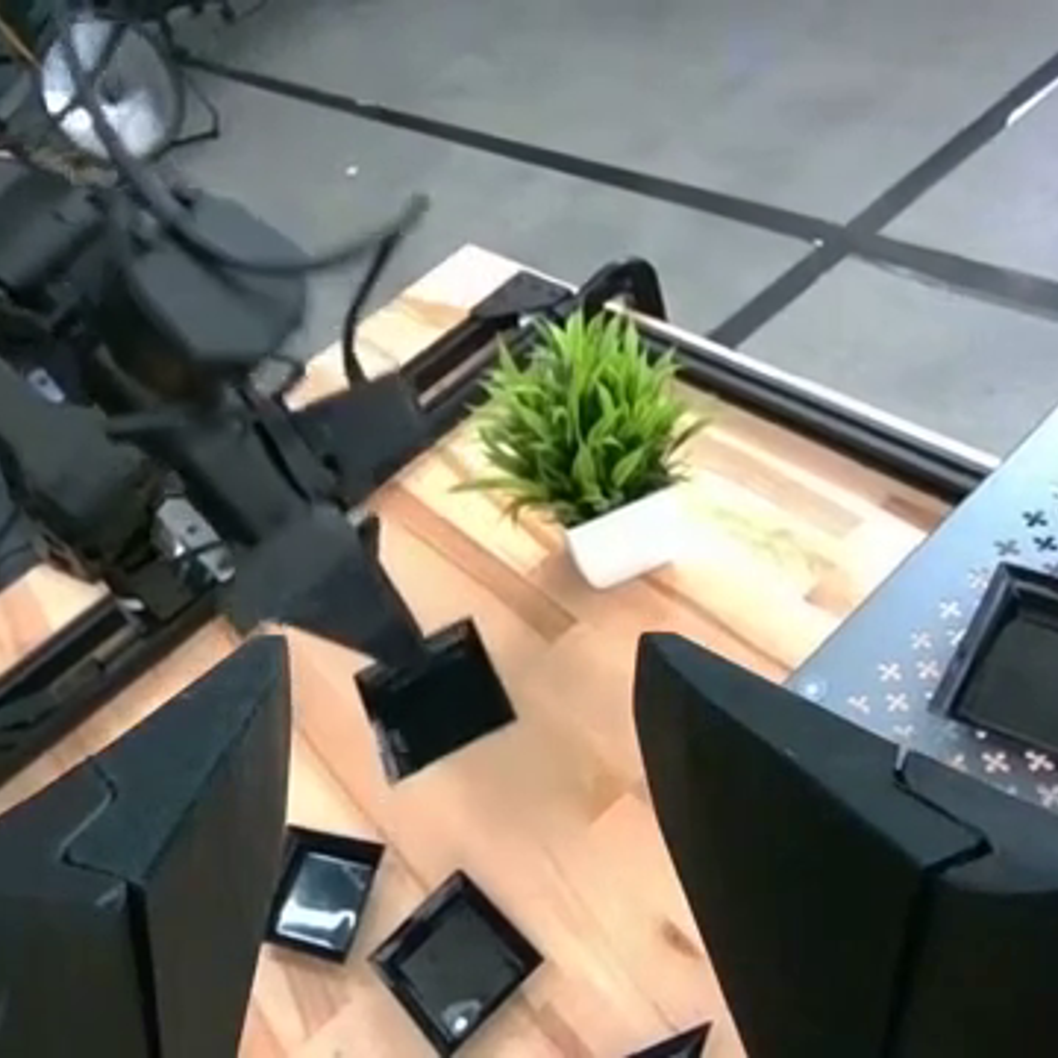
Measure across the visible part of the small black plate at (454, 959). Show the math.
True size: about 5.8 cm
Opposite edges: (407, 920), (497, 1009)
Size in pixels = sqrt((497 - 407)^2 + (1009 - 920)^2) = 127 px
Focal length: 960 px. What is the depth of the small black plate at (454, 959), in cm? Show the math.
Depth = focal length * true size / size in pixels = 960 * 5.8 / 127 = 43.8 cm
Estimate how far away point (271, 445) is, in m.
0.408
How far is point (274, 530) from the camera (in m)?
0.403
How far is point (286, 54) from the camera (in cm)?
409.8
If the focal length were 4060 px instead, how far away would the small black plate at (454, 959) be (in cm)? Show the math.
Depth = focal length * true size / size in pixels = 4060 * 5.8 / 127 = 185.4 cm
